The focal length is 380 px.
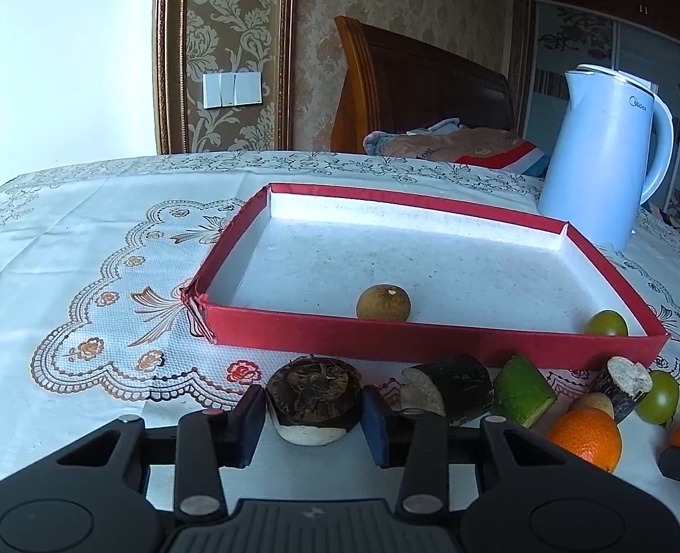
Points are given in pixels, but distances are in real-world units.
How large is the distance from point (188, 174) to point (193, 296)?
342 mm

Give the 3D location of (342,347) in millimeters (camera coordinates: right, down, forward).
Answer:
(2, 37, 198)

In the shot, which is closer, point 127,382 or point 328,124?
point 127,382

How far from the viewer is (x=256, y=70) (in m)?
0.889

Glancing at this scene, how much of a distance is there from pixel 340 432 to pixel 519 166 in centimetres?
163.8

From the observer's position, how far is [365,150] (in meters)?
1.173

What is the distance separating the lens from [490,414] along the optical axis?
170mm

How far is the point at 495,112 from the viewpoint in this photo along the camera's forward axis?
2.140 meters

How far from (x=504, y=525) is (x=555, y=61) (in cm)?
397.7

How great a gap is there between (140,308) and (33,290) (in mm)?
110

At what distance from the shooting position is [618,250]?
41.5cm

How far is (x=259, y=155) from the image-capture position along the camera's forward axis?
58.6cm

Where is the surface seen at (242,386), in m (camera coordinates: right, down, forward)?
(-0.049, 0.055, 0.182)

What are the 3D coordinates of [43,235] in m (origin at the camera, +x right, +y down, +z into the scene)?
(-0.305, -0.049, 0.306)

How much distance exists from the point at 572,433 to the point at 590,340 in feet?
0.276

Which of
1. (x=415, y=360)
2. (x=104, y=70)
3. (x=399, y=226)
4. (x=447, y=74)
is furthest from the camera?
(x=447, y=74)

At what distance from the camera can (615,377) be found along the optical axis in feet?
0.546

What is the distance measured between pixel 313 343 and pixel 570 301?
0.226 metres

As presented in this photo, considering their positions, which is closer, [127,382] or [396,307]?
[127,382]

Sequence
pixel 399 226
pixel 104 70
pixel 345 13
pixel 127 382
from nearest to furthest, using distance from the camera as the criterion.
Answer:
pixel 127 382 → pixel 399 226 → pixel 104 70 → pixel 345 13

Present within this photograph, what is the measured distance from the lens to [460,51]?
1.757 meters

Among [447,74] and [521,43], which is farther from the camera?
[521,43]

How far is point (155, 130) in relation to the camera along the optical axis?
0.754m
